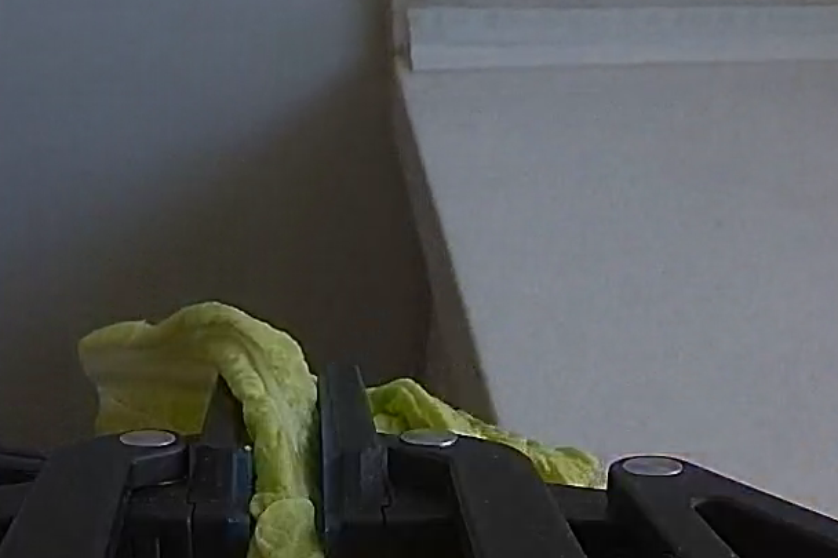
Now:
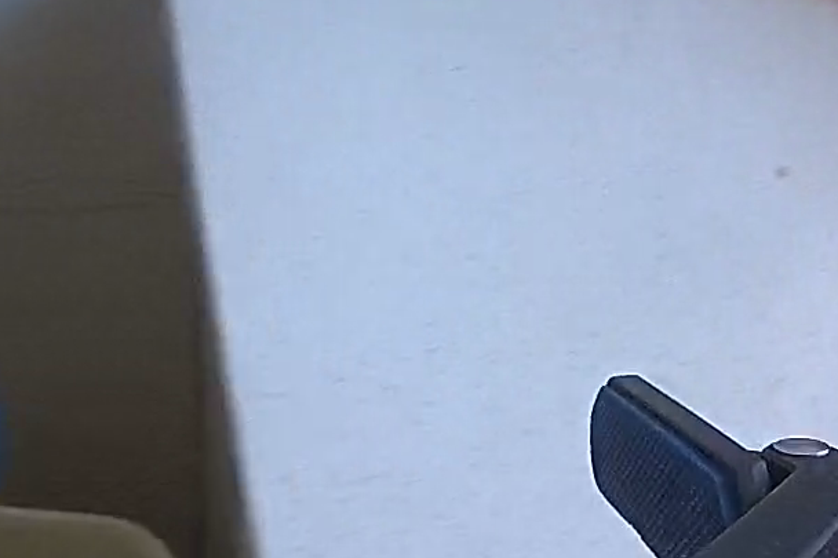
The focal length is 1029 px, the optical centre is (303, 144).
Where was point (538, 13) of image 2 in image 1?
[780, 158]
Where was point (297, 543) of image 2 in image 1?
out of view
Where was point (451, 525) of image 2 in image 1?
out of view
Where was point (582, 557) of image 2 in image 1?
out of view
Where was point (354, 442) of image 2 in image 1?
out of view
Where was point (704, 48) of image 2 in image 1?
out of view
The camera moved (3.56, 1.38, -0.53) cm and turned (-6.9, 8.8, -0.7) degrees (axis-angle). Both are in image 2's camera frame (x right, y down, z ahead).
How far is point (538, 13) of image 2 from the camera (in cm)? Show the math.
In image 1: (780, 158)
Lens distortion: too large to triangulate
Depth by eye ≈ 41.0 cm
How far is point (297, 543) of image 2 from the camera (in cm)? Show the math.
In image 1: out of view, so can't triangulate
Depth by eye ≈ 22.1 cm
